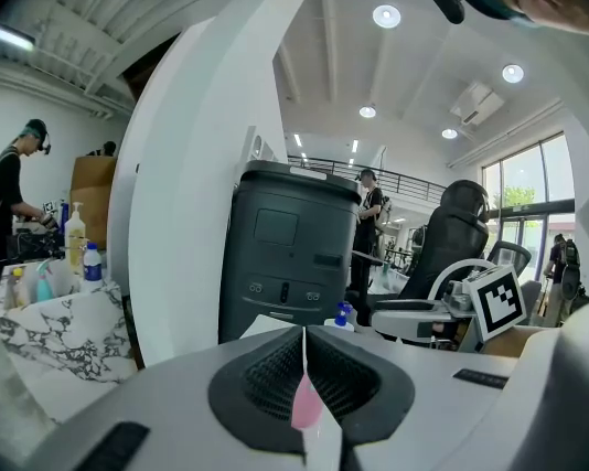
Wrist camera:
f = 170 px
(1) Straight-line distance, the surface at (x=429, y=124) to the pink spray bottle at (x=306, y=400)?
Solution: About 772.1 cm.
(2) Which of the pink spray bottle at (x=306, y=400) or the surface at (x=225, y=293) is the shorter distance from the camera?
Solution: The pink spray bottle at (x=306, y=400) sits closer.
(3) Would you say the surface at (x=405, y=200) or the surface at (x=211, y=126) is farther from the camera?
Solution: The surface at (x=405, y=200) is farther.
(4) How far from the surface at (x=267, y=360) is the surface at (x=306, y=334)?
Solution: It's about 3.6 cm.
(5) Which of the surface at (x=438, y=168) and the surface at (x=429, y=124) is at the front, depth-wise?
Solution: The surface at (x=429, y=124) sits closer.
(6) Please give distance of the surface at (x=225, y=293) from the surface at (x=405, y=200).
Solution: Somewhere around 709.6 cm.
